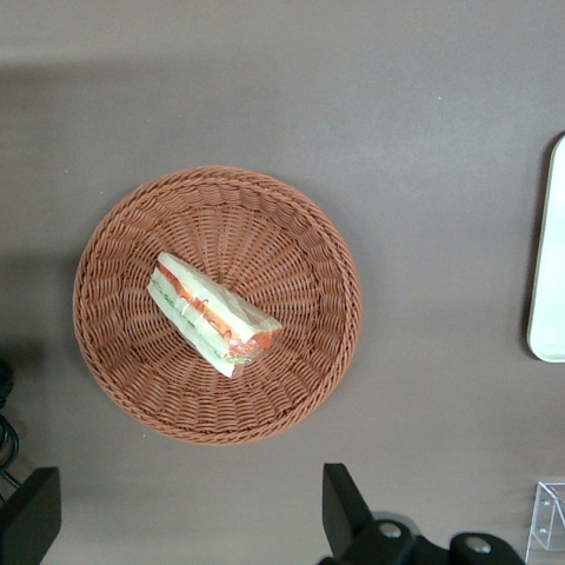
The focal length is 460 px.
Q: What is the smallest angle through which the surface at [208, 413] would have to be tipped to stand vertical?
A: 37 degrees
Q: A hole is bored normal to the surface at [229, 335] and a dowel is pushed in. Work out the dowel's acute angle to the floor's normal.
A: 40 degrees
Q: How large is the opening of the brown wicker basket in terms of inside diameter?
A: 10.8 in
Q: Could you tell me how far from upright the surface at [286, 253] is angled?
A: 77 degrees
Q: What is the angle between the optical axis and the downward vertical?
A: 12 degrees
